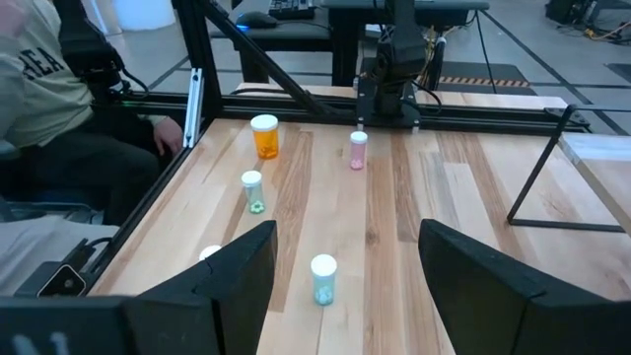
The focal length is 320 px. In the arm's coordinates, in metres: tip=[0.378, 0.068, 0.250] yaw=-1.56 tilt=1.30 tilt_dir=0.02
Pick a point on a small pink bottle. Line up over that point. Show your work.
Small pink bottle: pixel (358, 136)
Going straight down, the gripper lands: below the picture
Error right in the picture ≈ 0.046 m
Error up in the picture ≈ 0.374 m
Picture right, in the arm's axes = (cos(yaw), sin(yaw)) = (cos(-1.56), sin(-1.56)) = (0.011, -1.000)
Picture up, in the arm's axes = (-sin(yaw), cos(yaw)) = (1.000, 0.011)
Move = error right × picture right + error up × picture up = 0.046 × (0.011, -1.000) + 0.374 × (1.000, 0.011) = (0.375, -0.042) m
Target = tip + move = (0.378, 0.068) + (0.375, -0.042) = (0.753, 0.026) m
Length of the move = √(0.375² + (-0.042)²) = 0.377 m
Lined up before the move (within 0.02 m)? 0.377 ≥ 0.02, so no
